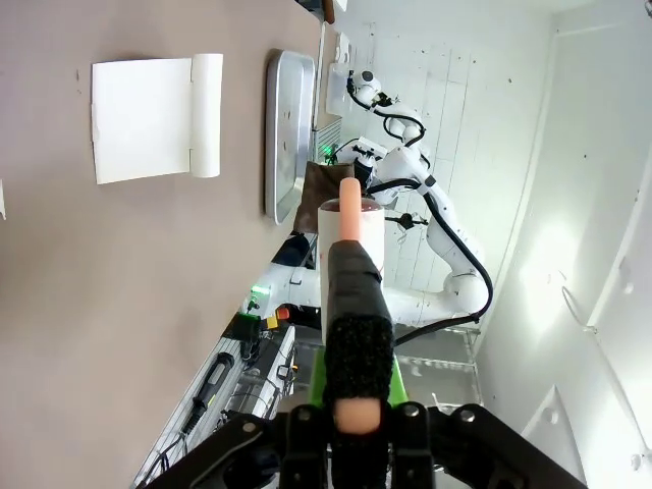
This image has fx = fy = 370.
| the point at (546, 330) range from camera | 8.7 feet |
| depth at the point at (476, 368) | 12.6 feet |
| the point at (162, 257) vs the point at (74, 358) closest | The point at (74, 358) |
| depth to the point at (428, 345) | 13.6 feet |
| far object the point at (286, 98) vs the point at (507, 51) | The point at (507, 51) |
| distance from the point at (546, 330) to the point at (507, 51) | 8.9 feet |
